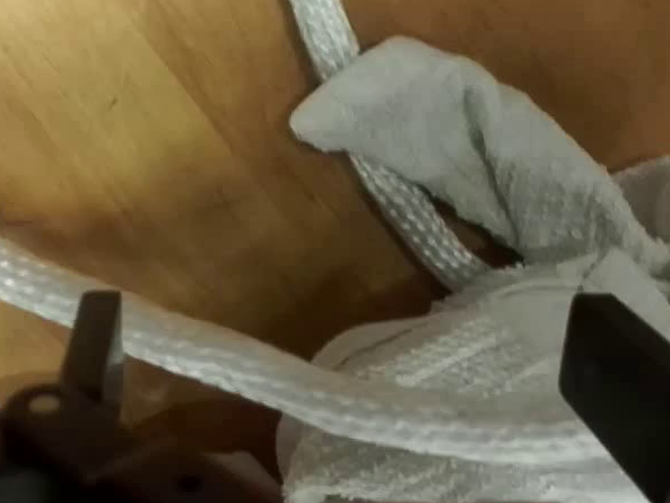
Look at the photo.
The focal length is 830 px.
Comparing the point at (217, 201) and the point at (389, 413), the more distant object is the point at (217, 201).
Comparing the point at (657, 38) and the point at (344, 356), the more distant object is the point at (657, 38).
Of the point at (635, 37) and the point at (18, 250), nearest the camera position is the point at (18, 250).
